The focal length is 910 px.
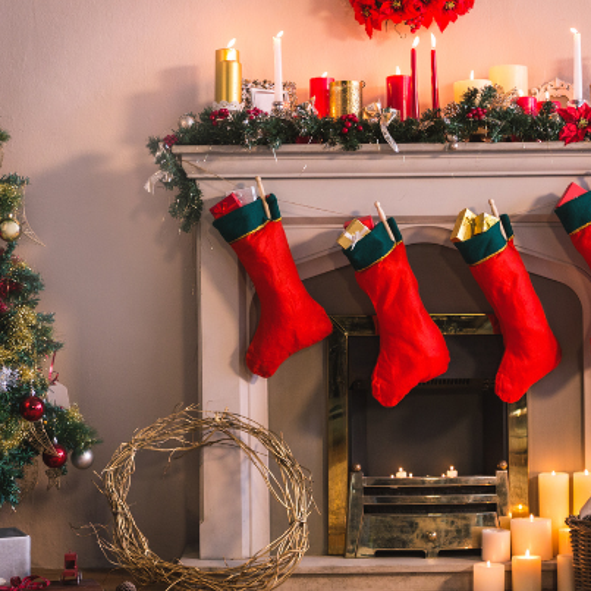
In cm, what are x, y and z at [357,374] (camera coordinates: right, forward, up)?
(21, 313, -27)

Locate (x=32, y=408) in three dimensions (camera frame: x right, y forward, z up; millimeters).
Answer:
(-796, 2745, -343)

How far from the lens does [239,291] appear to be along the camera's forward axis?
301 centimetres

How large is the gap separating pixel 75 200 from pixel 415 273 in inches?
49.4

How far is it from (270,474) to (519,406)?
2.95 ft

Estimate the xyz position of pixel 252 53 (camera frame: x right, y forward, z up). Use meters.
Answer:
(-0.15, 3.29, 0.88)

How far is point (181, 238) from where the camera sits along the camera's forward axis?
3278 mm

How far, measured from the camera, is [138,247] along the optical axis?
10.8 feet

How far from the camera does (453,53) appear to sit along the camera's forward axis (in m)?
3.28

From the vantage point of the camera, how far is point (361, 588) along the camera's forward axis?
2.90 m

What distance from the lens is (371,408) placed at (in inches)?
126

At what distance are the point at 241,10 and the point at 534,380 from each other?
1.67 meters

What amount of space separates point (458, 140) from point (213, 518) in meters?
1.45

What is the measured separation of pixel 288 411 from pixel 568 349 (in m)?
0.99

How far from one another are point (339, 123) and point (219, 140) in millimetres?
396

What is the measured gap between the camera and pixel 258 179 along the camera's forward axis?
295cm

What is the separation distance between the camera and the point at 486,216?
2895 mm

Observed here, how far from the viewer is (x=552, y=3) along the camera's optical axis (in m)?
3.29
